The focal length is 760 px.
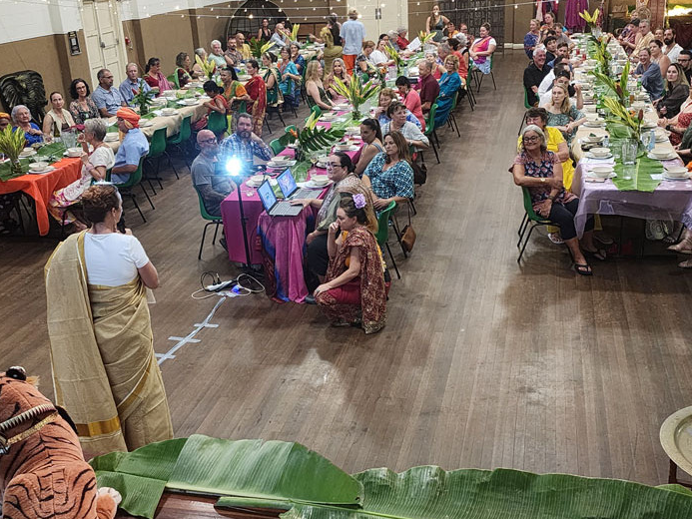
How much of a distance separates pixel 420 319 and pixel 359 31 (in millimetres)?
10344

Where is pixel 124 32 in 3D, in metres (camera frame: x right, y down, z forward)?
(-4.03, -4.13, 13.94)

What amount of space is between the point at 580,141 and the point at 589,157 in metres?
0.50

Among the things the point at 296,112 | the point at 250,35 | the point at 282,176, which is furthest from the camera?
the point at 250,35

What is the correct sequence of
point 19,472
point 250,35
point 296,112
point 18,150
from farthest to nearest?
point 250,35
point 296,112
point 18,150
point 19,472

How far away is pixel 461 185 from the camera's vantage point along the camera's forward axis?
8340 millimetres

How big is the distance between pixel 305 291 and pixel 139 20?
10436 millimetres

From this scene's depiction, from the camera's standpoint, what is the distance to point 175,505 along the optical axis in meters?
2.13

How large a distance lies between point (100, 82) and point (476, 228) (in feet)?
17.0

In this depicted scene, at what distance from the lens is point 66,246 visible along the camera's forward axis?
10.1 feet

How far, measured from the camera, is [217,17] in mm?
17444

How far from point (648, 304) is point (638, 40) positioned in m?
8.34

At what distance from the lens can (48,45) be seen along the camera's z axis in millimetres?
11803

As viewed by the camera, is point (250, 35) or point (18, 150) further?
point (250, 35)

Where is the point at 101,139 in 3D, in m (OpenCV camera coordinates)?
(-2.15, -1.06, 6.74)

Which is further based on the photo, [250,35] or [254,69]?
[250,35]

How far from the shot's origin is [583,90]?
29.7 feet

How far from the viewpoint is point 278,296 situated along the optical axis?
5735 mm

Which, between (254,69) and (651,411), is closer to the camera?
(651,411)

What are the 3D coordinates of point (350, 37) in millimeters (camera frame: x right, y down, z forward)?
(95, -4207, 14466)

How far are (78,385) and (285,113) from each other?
32.3 feet

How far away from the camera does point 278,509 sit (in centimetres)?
204

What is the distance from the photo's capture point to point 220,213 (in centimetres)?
637
